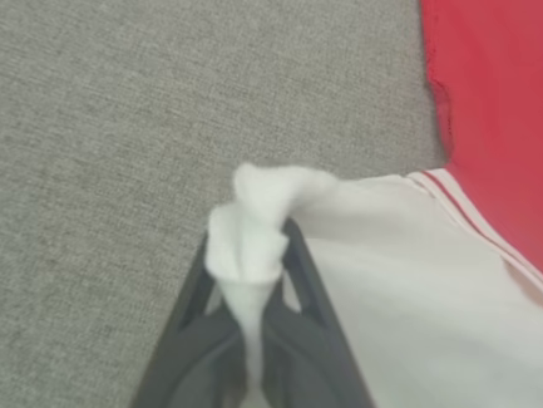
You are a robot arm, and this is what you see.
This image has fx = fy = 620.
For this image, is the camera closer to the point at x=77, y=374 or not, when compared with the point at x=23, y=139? Yes.
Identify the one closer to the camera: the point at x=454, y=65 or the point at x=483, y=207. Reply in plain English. The point at x=483, y=207, I think.
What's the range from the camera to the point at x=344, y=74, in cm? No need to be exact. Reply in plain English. It's about 26 cm away.
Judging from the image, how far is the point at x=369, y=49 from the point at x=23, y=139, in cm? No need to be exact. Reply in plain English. Best guess: 16 cm.
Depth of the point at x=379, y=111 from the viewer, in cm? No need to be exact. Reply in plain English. That's 26 cm.
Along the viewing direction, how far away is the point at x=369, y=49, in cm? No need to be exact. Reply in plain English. The camera is 28 cm from the point at x=369, y=49.
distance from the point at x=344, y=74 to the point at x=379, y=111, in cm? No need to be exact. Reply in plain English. Around 2 cm, point to point.
